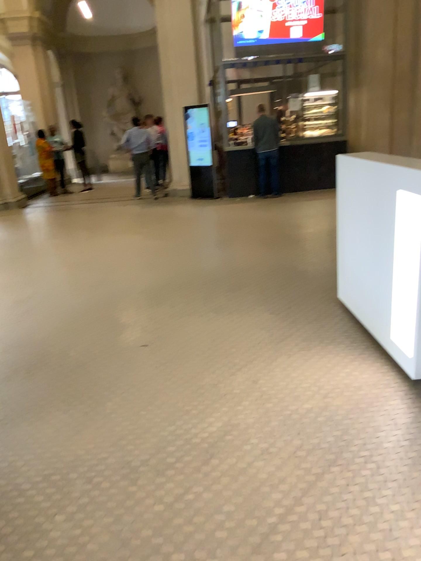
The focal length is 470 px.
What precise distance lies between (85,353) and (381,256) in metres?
2.05

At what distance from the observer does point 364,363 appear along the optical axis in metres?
2.83

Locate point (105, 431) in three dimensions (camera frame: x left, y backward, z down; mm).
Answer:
(540, -2373, 779)

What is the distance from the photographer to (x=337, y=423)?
91.0 inches

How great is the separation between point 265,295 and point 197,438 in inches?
78.4

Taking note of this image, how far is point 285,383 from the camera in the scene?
2.69 meters

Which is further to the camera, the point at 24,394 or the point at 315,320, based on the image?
the point at 315,320

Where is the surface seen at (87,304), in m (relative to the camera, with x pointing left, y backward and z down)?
(1.11, -4.18, 0.23)

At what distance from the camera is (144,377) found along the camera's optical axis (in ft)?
9.45

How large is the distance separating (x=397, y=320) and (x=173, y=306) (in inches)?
77.1

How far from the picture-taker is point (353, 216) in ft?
10.0

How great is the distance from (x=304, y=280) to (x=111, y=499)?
9.60ft

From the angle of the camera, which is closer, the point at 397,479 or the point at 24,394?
the point at 397,479

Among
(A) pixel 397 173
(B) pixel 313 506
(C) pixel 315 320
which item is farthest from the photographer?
(C) pixel 315 320

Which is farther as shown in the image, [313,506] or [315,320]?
[315,320]

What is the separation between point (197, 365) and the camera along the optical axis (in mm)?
2967

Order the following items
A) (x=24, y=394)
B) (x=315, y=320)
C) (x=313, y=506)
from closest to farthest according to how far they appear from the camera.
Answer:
(x=313, y=506) → (x=24, y=394) → (x=315, y=320)

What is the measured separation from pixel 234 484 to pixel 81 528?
0.63 m

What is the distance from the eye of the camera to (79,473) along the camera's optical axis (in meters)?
2.10

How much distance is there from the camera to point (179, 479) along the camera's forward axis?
6.61ft

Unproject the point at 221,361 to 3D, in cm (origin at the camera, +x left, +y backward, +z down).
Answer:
(-7, -300, 53)

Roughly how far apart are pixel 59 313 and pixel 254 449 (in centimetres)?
244

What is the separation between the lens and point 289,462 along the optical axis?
2066 millimetres
